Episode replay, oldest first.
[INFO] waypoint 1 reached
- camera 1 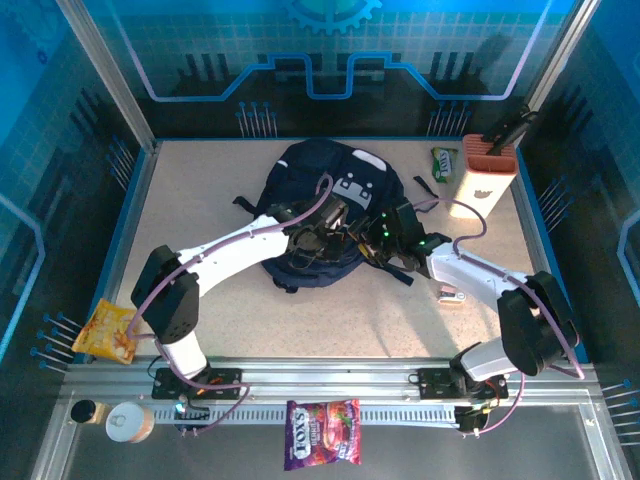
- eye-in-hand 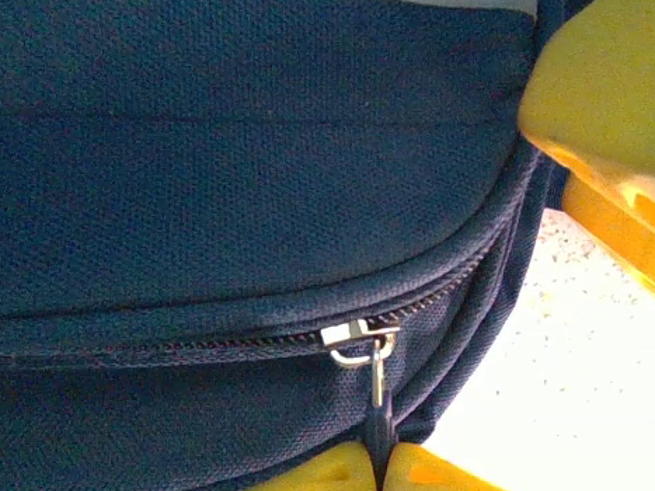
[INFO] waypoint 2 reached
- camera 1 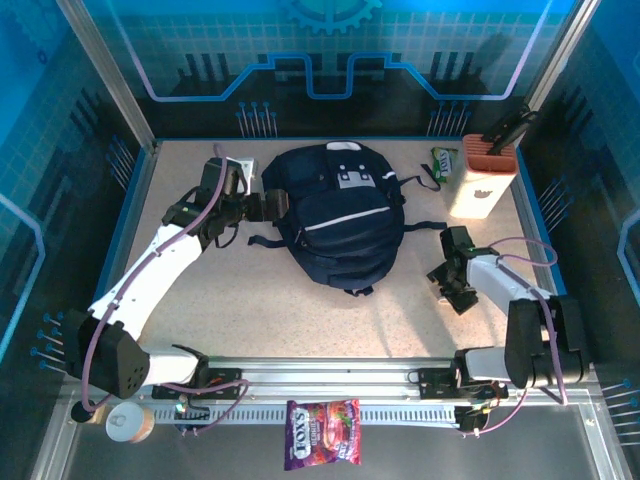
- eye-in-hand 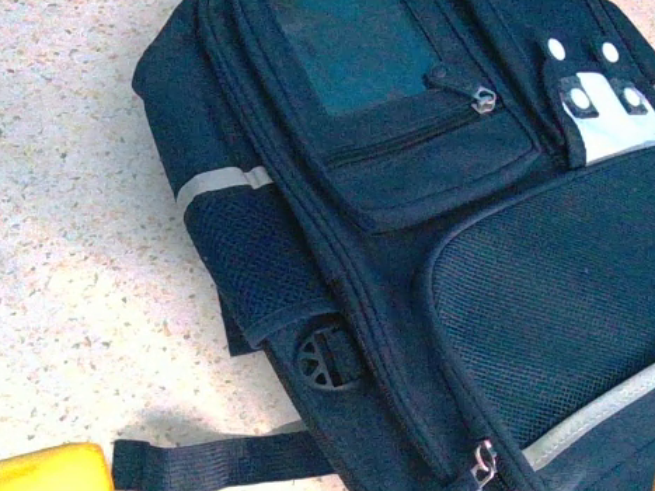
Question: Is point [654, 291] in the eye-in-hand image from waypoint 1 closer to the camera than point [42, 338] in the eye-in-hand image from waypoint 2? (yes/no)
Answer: Yes.

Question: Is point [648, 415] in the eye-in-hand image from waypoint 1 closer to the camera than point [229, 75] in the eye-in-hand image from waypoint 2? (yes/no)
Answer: Yes.

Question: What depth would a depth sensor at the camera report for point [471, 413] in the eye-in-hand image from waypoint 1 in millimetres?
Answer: 215

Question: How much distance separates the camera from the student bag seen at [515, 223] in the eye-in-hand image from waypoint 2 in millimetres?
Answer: 257

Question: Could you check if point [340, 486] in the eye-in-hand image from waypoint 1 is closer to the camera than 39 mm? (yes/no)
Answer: No.

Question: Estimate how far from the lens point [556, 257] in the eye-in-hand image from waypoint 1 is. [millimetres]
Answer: 217

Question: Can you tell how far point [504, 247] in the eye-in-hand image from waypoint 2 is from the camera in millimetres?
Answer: 250

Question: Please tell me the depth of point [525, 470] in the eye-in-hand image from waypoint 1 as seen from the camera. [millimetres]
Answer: 219

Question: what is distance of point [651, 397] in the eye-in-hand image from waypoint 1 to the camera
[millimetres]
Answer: 227

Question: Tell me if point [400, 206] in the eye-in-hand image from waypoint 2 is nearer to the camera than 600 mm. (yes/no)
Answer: Yes.

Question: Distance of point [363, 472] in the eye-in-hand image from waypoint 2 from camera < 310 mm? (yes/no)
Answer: Yes.

